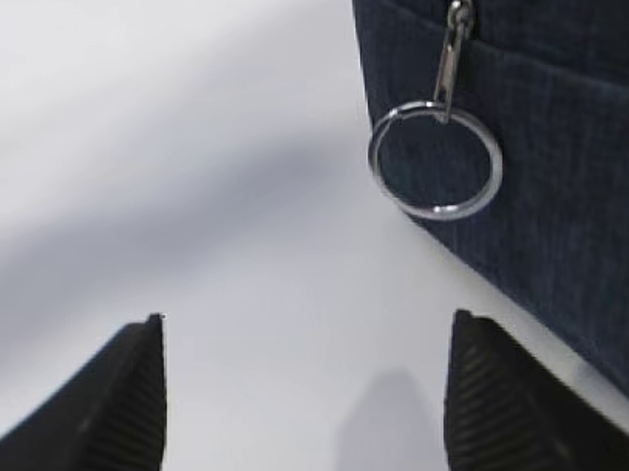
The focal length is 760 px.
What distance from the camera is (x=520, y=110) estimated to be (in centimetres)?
17.1

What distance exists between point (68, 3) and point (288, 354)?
304 millimetres

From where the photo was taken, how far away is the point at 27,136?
13.06 inches

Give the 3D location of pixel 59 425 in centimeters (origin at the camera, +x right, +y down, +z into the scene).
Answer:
(-2.9, 2.1, 8.6)

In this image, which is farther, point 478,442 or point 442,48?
point 442,48

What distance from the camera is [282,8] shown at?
0.387 metres

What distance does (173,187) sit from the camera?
28.7 centimetres

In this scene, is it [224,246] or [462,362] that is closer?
[462,362]

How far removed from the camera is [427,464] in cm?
19.4

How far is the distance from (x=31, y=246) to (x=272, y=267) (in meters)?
0.092

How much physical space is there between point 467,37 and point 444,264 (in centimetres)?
8.6

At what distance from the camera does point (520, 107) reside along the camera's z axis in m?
0.170

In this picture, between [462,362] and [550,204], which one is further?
[550,204]

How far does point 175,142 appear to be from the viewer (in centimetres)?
30.9

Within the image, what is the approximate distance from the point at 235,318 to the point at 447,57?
106 mm

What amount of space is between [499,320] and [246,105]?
0.153m

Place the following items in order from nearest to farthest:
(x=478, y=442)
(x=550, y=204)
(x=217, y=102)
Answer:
(x=478, y=442), (x=550, y=204), (x=217, y=102)

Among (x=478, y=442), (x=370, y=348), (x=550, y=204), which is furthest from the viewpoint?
(x=370, y=348)

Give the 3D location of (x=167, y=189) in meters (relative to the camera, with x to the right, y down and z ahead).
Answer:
(-0.056, -0.018, 0.286)

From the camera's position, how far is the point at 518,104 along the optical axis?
0.171 meters

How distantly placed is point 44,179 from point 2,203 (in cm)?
1.8

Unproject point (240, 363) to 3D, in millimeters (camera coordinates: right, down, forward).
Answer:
(-22, 38, 225)

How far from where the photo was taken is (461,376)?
111 millimetres
